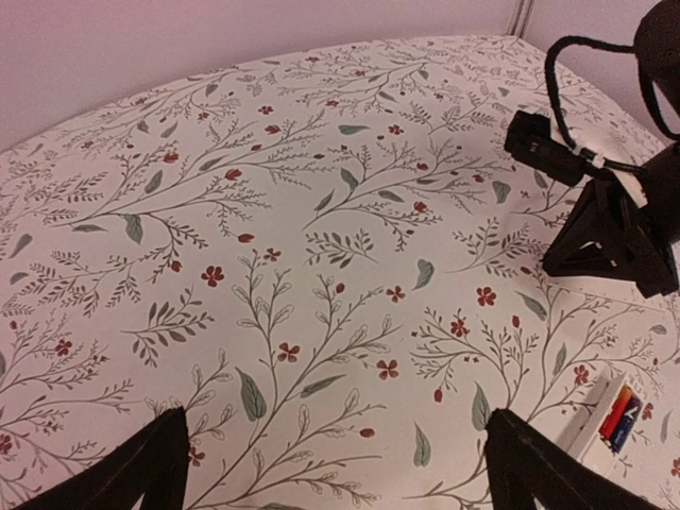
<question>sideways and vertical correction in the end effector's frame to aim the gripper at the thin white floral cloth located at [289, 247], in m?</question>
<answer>Move 0.036 m to the left and 0.025 m down.</answer>
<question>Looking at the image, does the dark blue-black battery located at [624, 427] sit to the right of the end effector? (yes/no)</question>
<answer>Yes</answer>
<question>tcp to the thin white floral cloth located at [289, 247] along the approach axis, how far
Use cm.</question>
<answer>Still 17.8 cm.</answer>
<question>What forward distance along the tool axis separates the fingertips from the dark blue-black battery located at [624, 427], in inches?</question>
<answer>Still 1.5 in.</answer>
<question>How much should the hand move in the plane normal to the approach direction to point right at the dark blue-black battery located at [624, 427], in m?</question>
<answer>To line the gripper up with the dark blue-black battery located at [624, 427] in its own frame, it should move 0.187 m to the right and 0.089 m down.</answer>
